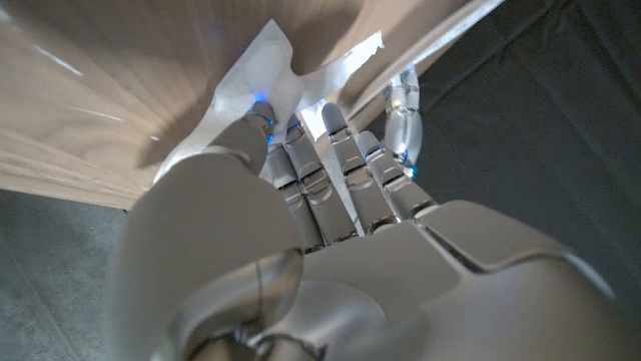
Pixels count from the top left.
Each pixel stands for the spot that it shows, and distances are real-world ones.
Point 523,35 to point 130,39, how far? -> 67.8 centimeters
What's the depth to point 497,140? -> 61.1 centimeters
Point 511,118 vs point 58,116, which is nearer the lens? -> point 58,116
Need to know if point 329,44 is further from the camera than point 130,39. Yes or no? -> yes
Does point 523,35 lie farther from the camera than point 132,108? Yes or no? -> yes
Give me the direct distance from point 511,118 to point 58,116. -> 76.9 centimeters
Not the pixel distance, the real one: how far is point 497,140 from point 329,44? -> 64.7 centimeters
